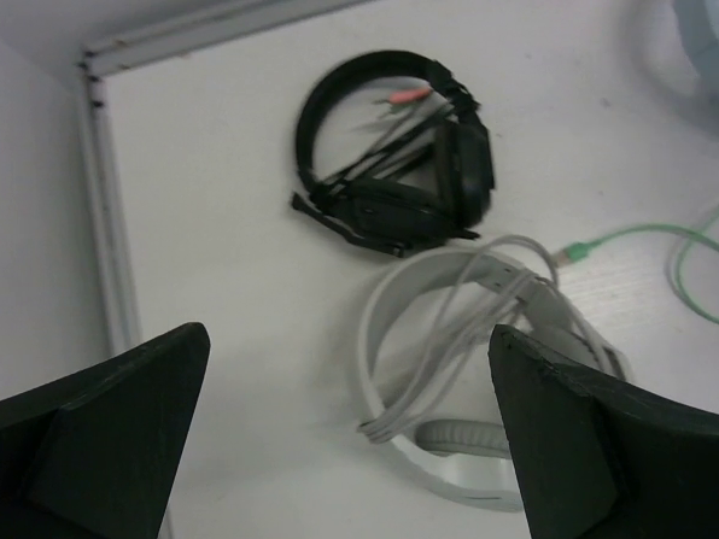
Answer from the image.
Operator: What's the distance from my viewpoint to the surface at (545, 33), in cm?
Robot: 43.5 cm.
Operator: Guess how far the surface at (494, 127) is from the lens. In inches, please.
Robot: 16.9 in.
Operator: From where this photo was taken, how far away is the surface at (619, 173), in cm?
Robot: 40.8 cm.
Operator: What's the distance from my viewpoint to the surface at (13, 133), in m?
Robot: 0.468 m.
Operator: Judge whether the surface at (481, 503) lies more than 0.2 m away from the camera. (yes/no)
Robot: Yes.
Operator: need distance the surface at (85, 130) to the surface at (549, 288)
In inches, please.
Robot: 19.0 in.
